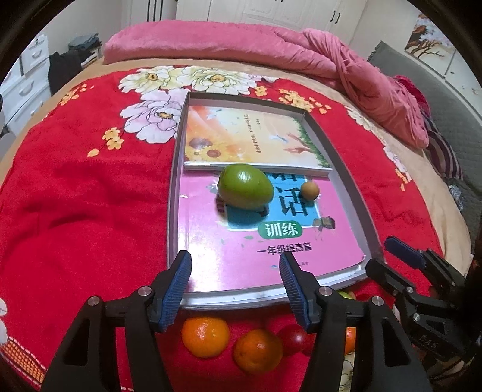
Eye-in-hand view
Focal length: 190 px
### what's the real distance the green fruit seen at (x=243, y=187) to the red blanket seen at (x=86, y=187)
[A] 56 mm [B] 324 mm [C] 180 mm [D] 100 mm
C

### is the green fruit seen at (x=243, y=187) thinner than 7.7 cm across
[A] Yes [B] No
A

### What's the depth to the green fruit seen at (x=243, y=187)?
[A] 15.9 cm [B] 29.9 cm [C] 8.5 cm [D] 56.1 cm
A

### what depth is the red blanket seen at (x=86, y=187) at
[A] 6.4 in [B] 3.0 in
A

